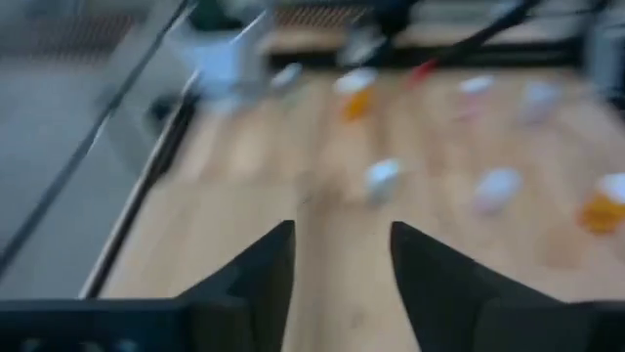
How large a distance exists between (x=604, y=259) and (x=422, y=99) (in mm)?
349

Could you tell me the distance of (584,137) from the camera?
0.49 metres

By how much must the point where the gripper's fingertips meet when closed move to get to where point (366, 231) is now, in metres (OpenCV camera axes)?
(0.055, 0.047, 0.294)

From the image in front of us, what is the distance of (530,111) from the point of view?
0.51 metres

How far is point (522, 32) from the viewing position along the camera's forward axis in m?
0.68

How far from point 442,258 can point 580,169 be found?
515 mm

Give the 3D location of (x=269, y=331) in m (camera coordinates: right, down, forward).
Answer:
(-0.010, 0.033, 0.069)

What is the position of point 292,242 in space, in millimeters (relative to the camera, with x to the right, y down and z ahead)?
(-7, 18, 92)

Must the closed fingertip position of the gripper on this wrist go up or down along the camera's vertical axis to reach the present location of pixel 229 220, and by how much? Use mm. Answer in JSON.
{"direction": "down", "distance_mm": 29}

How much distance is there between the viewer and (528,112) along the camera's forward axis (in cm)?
51.7

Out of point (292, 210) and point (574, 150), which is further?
point (574, 150)

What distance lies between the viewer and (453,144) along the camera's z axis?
0.50 metres

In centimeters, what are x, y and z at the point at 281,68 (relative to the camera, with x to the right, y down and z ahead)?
(-7.0, -23.0, 66.0)

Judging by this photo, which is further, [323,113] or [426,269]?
[323,113]

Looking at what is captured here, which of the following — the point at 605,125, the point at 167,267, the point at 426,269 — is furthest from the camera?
the point at 605,125

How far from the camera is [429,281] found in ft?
0.25

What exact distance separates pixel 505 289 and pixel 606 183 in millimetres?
415

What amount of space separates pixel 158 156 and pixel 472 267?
0.51 m

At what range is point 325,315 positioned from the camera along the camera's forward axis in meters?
0.34

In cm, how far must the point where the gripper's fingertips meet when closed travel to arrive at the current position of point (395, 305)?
27.1

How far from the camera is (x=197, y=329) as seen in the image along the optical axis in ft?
0.12

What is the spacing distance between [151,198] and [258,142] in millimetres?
189

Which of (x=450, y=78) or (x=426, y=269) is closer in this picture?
(x=426, y=269)

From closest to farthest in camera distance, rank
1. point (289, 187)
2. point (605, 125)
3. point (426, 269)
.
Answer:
1. point (426, 269)
2. point (289, 187)
3. point (605, 125)

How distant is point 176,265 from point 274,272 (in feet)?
1.00

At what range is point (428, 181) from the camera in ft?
1.48

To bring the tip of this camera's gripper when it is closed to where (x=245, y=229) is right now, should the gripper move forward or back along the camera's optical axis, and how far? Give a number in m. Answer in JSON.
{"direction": "forward", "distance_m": 0.251}
